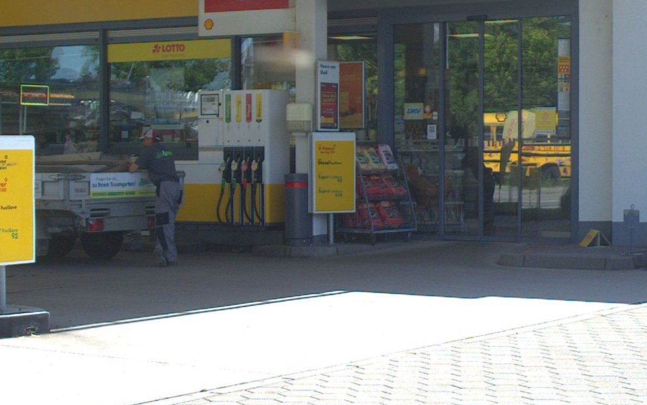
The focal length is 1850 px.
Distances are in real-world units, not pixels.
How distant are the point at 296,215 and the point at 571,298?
22.9ft

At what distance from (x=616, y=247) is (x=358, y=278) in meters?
4.08

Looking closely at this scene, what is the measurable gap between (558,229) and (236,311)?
7.92 metres

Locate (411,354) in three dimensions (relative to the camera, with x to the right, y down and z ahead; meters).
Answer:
(0.63, 1.08, 13.26)

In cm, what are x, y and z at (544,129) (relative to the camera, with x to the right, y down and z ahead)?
(322, -105, 2697)

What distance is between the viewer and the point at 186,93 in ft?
85.9

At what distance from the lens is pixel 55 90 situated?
29.7m

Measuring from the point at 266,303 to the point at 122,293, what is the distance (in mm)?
1680

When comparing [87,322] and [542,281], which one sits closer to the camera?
[87,322]

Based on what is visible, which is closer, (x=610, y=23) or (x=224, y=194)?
(x=610, y=23)

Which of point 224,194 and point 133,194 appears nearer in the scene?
point 133,194

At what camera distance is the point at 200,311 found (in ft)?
53.2

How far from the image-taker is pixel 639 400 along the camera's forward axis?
1079 centimetres

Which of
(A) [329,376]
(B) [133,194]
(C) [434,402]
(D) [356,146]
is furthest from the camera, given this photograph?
(D) [356,146]

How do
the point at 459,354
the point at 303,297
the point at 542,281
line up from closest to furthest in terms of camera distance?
the point at 459,354
the point at 303,297
the point at 542,281

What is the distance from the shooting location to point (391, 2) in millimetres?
23983

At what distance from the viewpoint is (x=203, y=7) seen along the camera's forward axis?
25.8m

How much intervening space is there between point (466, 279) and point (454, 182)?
7.62 meters

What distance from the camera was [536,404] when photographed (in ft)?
35.3

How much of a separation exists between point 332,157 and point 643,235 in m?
3.94

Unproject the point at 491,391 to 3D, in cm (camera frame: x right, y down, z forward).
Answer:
(103, 114, 1125)

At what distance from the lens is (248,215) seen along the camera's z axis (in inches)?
933

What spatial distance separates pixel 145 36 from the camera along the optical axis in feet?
87.1
